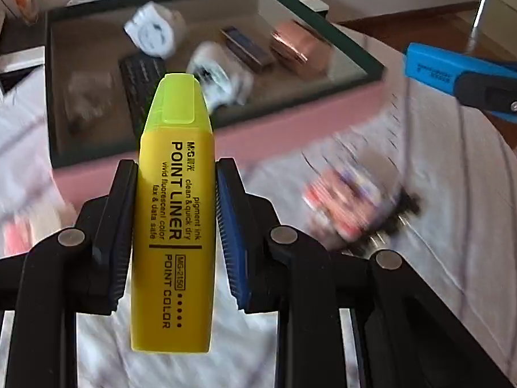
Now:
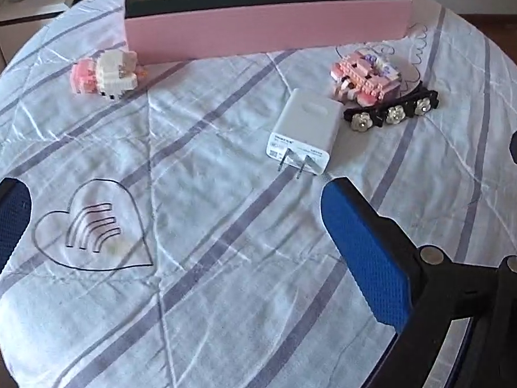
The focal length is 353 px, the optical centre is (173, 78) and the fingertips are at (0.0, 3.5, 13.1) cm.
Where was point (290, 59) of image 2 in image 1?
[255, 183]
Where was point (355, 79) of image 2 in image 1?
[334, 209]
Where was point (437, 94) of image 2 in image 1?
[418, 196]
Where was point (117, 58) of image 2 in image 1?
[52, 223]
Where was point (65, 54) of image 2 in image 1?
out of view
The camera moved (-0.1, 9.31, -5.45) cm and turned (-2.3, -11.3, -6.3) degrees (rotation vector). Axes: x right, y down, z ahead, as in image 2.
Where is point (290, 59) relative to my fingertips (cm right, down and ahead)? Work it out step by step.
In image 1: (255, 183)
Lens distortion: small
With the camera's turn undone = (255, 183) rotated by (2.3, 11.3, 6.3) degrees = (319, 187)
Disparity in y = 187 - 59 = 128 px
Pixels from centre = 187 - 78 = 109 px
Depth = (focal length * move down - pixels from centre * move ahead) / disparity = (353 * 9.31 - 109 * (-5.45)) / 128 = (3286.43 - (-594.05)) / 128 = 3880.48 / 128 = 30.3 cm
Right of the camera: about 10.5 cm
Down from the camera: about -1.7 cm
Offset = (right, down, depth) - fingertips = (10.5, -1.7, 30.3) - (0.0, 3.5, 13.1) = (10.5, -5.2, 17.2) cm
Would the fingertips close on that exact spot? no
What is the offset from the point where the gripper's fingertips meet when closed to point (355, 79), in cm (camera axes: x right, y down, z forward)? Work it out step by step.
In image 1: (334, 209)
Lens distortion: too large to triangulate
Depth by eye: about 24.1 cm
Right of the camera: about 13.8 cm
Down from the camera: about 0.0 cm
Offset = (right, down, depth) - fingertips = (13.8, 0.0, 24.1) - (0.0, 3.5, 13.1) = (13.8, -3.5, 11.0) cm
Would the fingertips close on that exact spot? no
